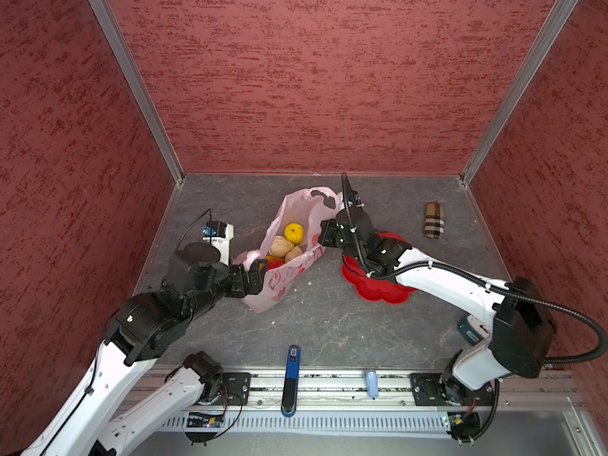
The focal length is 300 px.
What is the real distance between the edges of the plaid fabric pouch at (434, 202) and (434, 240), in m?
0.156
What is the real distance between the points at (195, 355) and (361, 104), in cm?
86.8
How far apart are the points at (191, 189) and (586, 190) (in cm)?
123.7
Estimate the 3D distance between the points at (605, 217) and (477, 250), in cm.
37.7
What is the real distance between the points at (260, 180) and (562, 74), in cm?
101.0
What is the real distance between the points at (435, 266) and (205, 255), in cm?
38.8
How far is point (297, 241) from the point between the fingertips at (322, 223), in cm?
19.1
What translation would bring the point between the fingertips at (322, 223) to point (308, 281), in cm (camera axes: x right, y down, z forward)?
-3.8, 19.0, 11.1
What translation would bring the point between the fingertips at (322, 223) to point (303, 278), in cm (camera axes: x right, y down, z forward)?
-5.5, 18.3, 11.7
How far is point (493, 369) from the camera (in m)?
0.548
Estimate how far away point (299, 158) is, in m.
1.214
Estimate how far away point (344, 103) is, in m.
1.015
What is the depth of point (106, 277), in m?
0.839
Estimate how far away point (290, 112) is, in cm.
104.1
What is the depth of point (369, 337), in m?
0.841
